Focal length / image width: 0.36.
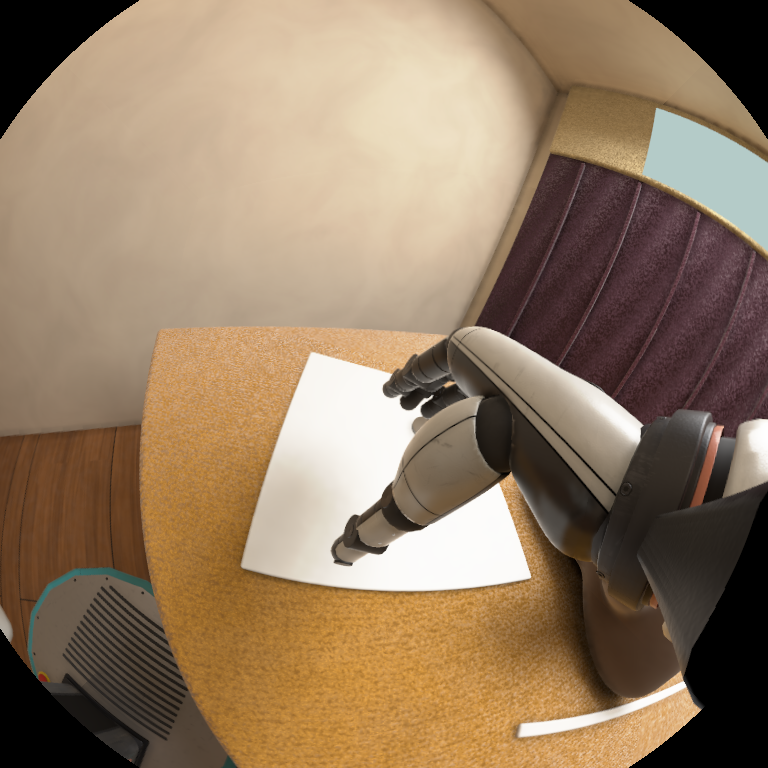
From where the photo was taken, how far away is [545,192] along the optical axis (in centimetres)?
113.2

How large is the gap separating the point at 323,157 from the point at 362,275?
0.572 meters

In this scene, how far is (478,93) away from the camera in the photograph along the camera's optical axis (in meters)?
0.752

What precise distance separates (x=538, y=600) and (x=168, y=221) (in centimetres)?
130.4

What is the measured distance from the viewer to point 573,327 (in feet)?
3.850

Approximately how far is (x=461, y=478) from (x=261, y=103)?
44.69 inches

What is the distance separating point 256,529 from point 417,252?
1.357 meters

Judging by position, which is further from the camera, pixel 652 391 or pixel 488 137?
pixel 488 137

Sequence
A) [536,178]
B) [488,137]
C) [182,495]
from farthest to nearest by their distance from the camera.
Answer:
[536,178] > [488,137] > [182,495]

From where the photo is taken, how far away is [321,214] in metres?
0.913

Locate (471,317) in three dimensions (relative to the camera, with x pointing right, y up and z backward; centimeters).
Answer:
(59.9, 45.5, -177.6)

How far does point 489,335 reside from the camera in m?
0.134

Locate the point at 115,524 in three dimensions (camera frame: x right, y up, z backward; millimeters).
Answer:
(-993, -520, -564)

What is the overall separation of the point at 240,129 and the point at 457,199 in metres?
1.072

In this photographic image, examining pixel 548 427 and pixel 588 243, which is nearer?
pixel 548 427

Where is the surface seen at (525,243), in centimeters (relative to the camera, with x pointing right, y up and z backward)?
(82.8, 82.2, -131.3)

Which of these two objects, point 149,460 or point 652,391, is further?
point 652,391

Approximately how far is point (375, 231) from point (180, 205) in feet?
2.656

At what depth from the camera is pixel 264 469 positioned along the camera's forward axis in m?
0.305

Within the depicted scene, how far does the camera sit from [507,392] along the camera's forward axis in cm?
9.8

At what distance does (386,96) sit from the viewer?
657mm

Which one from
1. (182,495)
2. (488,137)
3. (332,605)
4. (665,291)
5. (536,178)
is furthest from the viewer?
(536,178)

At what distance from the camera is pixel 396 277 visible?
1312 millimetres
